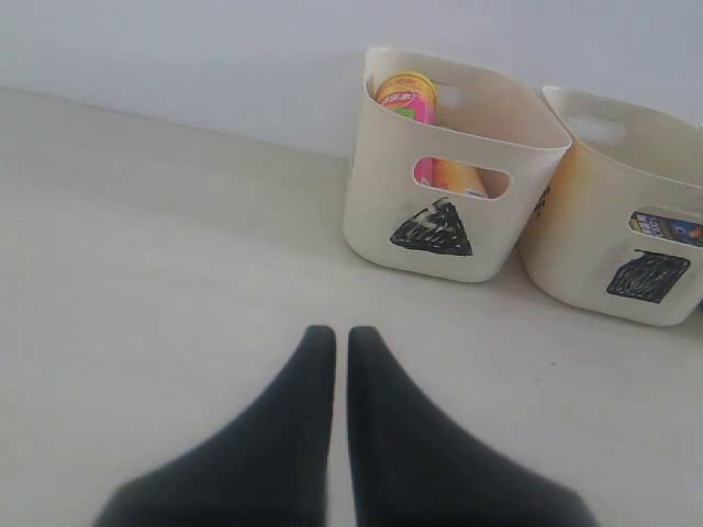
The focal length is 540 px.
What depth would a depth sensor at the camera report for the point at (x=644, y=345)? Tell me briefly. Close to 0.479 meters.
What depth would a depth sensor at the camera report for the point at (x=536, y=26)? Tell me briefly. Close to 0.592 meters.
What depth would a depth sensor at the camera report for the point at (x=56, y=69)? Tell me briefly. Close to 0.638 meters.
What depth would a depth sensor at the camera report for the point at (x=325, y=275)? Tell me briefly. Close to 0.463 meters.
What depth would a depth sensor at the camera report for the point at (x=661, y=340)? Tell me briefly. Close to 0.492 meters.
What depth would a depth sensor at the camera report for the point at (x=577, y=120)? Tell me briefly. Close to 0.647 meters.
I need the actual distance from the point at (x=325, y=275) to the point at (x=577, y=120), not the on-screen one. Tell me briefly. About 0.385 meters, straight-line.
